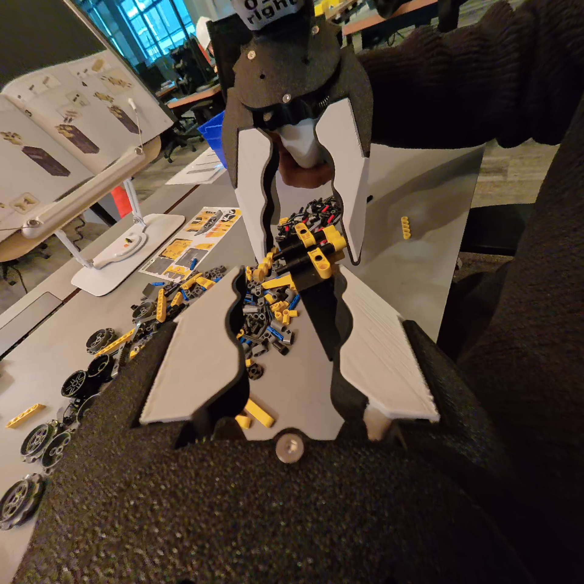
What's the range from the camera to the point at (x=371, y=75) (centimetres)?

22.9 cm

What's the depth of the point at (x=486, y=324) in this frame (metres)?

0.212 m

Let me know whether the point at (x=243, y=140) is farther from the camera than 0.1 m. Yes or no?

Yes

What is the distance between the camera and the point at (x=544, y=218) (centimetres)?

16.3 cm

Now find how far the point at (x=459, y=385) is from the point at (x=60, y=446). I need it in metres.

0.355 m

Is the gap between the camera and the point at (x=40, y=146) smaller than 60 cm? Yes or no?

Yes

